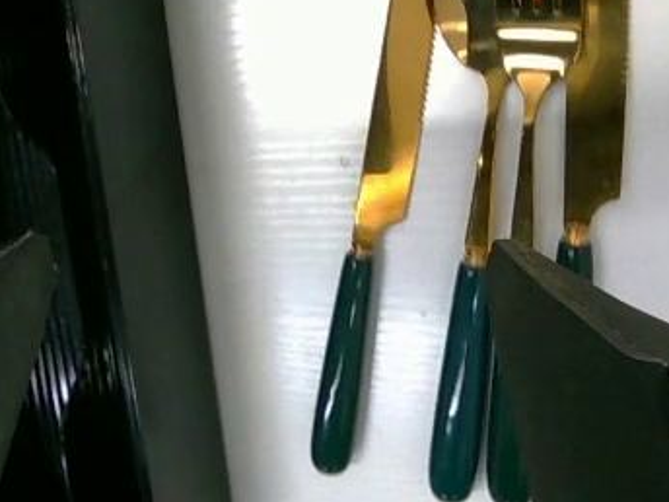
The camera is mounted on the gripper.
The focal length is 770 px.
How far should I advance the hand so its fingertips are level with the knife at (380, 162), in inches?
roughly 2.9 in

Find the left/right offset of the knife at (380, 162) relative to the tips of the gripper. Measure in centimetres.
right: 3.2 cm

